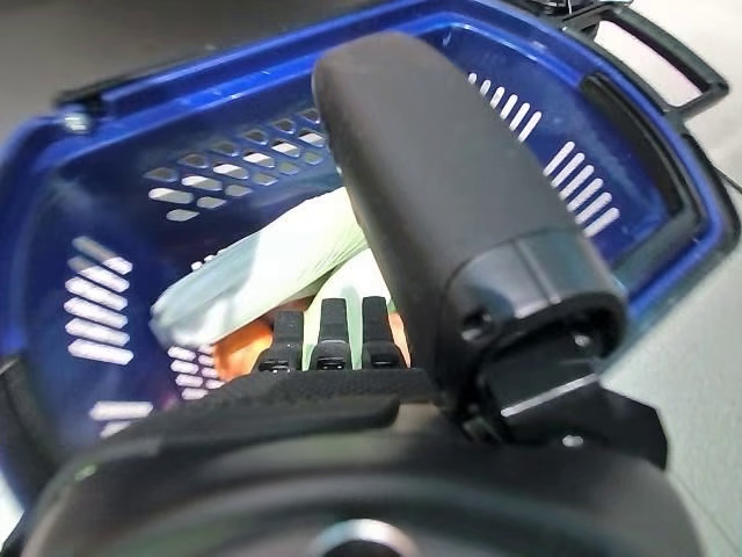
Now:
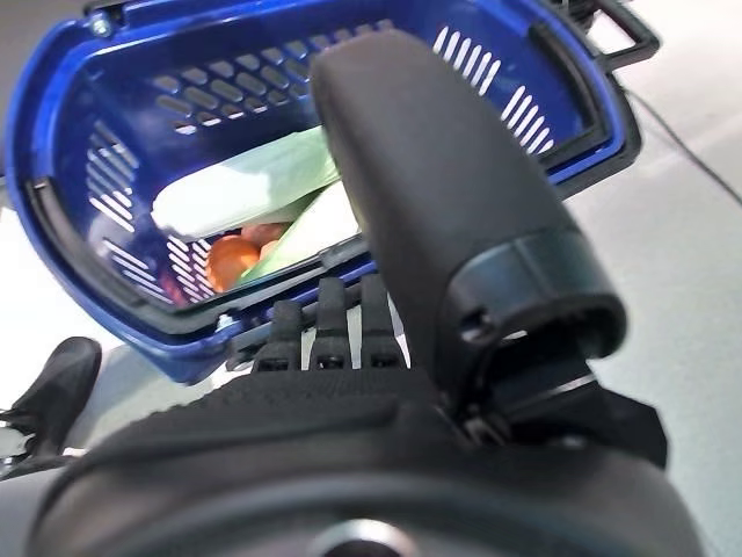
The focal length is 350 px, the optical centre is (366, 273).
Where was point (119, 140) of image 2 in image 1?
[107, 251]
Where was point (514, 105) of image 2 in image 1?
[563, 165]
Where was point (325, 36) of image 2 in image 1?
hidden
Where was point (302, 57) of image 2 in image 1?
[315, 124]
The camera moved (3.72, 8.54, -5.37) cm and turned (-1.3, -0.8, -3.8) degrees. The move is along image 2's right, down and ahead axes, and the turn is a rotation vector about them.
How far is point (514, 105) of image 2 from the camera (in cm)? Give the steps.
Same point in image 1: (563, 165)
Lens distortion: small
With the camera's turn undone = (563, 165) rotated by (1.3, 0.8, 3.8) degrees = (578, 169)
Disparity in x = 578 - 514 = 64 px
Pixels from centre = 578 - 366 = 212 px
Depth = (focal length * move right - pixels from centre * move ahead) / disparity = (350 * 3.72 - 212 * (-5.37)) / 64 = (1302 - (-1138.44)) / 64 = 2440.44 / 64 = 38.1 cm
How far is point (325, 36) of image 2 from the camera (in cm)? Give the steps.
Same point in image 1: hidden, so can't triangulate
Depth by eye: about 38.1 cm
